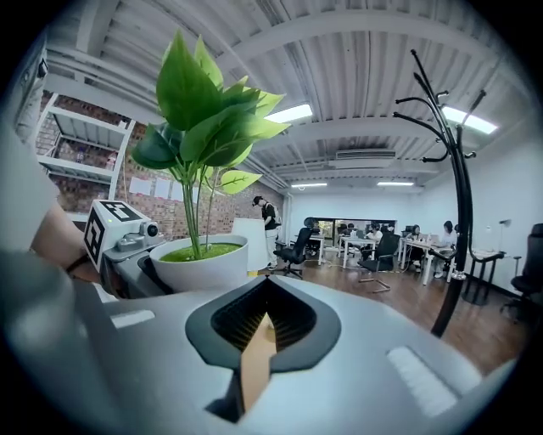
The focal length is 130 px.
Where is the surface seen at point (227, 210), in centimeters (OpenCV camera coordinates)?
(-93.5, -7.3, 303.1)

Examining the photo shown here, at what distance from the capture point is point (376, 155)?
2.28m

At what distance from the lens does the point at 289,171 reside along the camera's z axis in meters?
4.05

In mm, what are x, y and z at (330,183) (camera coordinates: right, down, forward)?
(2528, -1203, 4784)

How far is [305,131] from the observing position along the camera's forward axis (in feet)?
7.18

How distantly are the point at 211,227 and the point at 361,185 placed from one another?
5.31 metres

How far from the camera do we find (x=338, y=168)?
327.1 cm

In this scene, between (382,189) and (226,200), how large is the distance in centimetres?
540.1

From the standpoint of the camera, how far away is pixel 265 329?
1.169 feet

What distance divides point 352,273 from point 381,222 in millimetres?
3021

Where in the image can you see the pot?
(201,265)

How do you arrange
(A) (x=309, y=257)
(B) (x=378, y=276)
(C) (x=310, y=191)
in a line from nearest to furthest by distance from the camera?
(B) (x=378, y=276) → (A) (x=309, y=257) → (C) (x=310, y=191)

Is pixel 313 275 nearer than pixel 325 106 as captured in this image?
No

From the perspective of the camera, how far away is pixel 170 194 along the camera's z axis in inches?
72.38

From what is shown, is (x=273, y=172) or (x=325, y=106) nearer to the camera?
(x=325, y=106)

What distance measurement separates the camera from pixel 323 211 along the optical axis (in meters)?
5.10

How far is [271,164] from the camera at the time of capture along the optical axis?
4.20 meters

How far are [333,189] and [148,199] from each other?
18.085 feet
